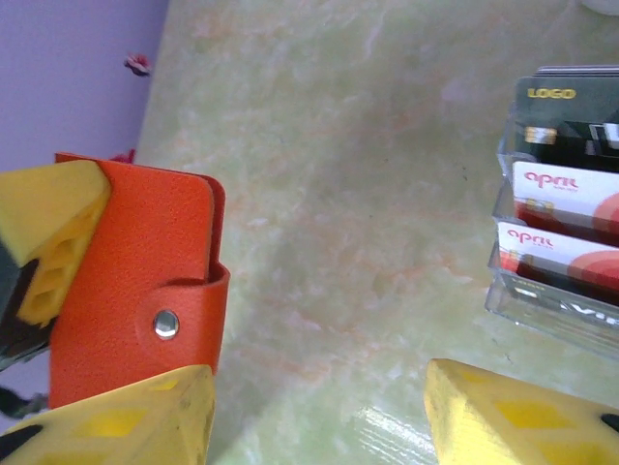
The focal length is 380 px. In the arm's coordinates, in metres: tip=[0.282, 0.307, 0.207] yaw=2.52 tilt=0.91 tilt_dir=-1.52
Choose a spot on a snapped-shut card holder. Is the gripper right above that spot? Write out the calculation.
Snapped-shut card holder: at (135, 271)
Going straight down, the gripper lands at: (510, 339)
Offset right in the picture ≈ -0.075 m
Offset up in the picture ≈ 0.034 m
Picture right, in the arm's axes = (cos(yaw), sin(yaw)) = (cos(2.52), sin(2.52)) = (-0.813, 0.582)
Picture up, in the arm's axes = (-sin(yaw), cos(yaw)) = (-0.582, -0.813)
Move = offset right × picture right + offset up × picture up = -0.075 × (-0.813, 0.582) + 0.034 × (-0.582, -0.813) = (0.041, -0.071) m
Target = tip + move = (0.282, 0.307) + (0.041, -0.071) = (0.323, 0.236) m
Length of the move = √(0.041² + (-0.071)²) = 0.082 m
Lined up (within 0.02 m)? 0.082 ≥ 0.02, so no
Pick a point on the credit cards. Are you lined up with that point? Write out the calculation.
Credit cards: at (566, 242)
Going straight down, the gripper lands at: (510, 339)
Offset right in the picture ≈ 0.045 m
Offset up in the picture ≈ 0.046 m
Picture right, in the arm's axes = (cos(yaw), sin(yaw)) = (cos(2.52), sin(2.52)) = (-0.813, 0.582)
Picture up, in the arm's axes = (-sin(yaw), cos(yaw)) = (-0.582, -0.813)
Move = offset right × picture right + offset up × picture up = 0.045 × (-0.813, 0.582) + 0.046 × (-0.582, -0.813) = (-0.063, -0.011) m
Target = tip + move = (0.282, 0.307) + (-0.063, -0.011) = (0.219, 0.296) m
Length of the move = √((-0.063)² + (-0.011)²) = 0.064 m
Lined up (within 0.02 m)? 0.064 ≥ 0.02, so no
